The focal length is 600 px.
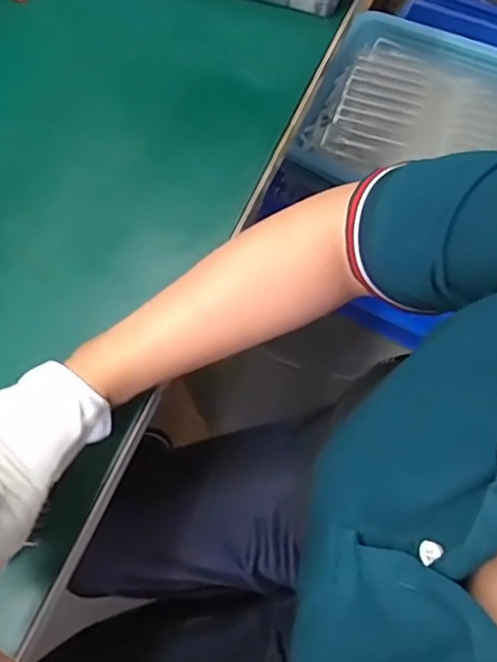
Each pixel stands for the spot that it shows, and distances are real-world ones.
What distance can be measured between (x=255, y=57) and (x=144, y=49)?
104 millimetres

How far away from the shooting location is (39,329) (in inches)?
17.33

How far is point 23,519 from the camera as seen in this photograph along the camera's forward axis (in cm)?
31.7

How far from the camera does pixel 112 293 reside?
1.479 feet

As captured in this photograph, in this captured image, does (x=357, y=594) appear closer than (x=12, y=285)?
Yes

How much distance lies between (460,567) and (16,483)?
8.57 inches

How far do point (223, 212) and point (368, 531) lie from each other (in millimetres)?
293

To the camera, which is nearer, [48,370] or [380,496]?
[380,496]

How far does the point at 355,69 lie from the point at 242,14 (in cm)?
32.6

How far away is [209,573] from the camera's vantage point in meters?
0.54

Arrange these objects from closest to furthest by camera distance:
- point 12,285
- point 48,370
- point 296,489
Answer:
point 48,370 → point 12,285 → point 296,489

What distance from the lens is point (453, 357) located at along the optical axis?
273mm

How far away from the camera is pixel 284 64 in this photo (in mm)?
529

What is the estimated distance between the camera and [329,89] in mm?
866

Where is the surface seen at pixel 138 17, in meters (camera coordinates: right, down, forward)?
(-0.103, -0.294, 0.525)

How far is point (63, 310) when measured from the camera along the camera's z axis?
17.49 inches

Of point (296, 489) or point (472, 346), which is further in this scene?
point (296, 489)

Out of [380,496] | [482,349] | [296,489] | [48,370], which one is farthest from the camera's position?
[296,489]

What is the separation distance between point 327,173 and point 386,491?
614 mm

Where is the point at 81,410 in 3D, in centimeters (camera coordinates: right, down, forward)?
(-10.0, 4.6, 35.6)

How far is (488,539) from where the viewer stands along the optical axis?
0.22 metres

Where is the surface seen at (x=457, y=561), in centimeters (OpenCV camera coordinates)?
(7.7, 8.4, 23.7)

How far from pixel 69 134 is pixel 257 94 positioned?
0.573 feet
